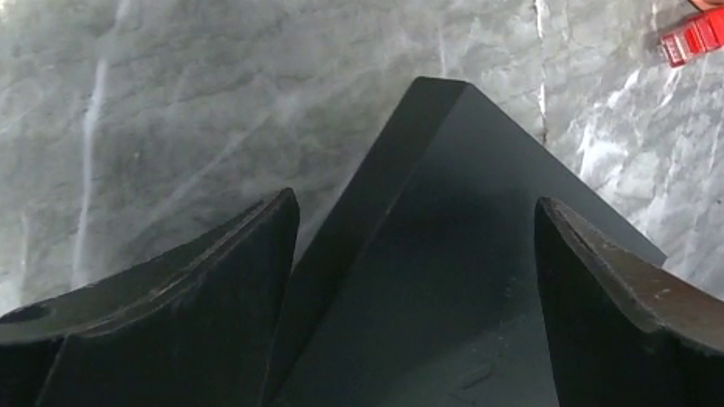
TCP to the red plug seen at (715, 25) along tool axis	0.08 metres
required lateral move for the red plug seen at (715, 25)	Right
